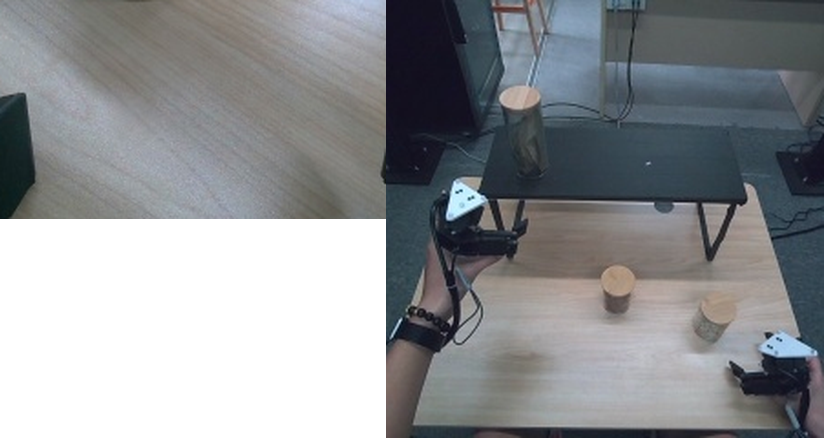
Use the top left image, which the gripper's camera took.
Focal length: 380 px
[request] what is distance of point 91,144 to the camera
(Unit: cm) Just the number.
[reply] 10.8
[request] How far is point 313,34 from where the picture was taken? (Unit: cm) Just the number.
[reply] 14.2
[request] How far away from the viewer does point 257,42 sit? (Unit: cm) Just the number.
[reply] 13.5
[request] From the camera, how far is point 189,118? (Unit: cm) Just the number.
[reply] 11.7
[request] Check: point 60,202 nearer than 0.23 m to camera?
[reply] Yes.
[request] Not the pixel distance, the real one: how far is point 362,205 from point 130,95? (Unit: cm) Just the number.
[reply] 7.7
